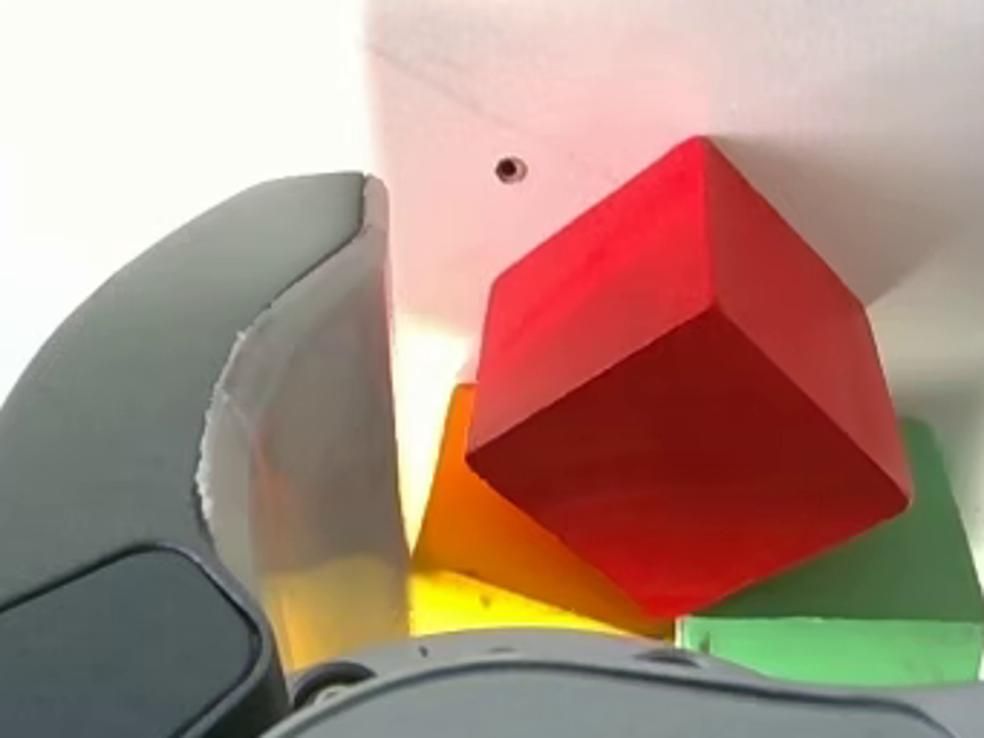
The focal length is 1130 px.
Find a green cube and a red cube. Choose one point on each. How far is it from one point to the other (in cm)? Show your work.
Green cube: pixel (884, 612), depth ≈ 14.7 cm
Red cube: pixel (685, 410), depth ≈ 13.3 cm
Difference in the image plane ≈ 4.1 cm
Depth difference = 14.7 − 13.3 = 1.4 cm
Distance = √(difference in the image plane² + depth difference²) = √(4.1² + 1.4²) = 4.3 cm
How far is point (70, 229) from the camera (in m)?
0.18
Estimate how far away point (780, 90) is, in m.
0.15
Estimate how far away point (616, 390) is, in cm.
13.4
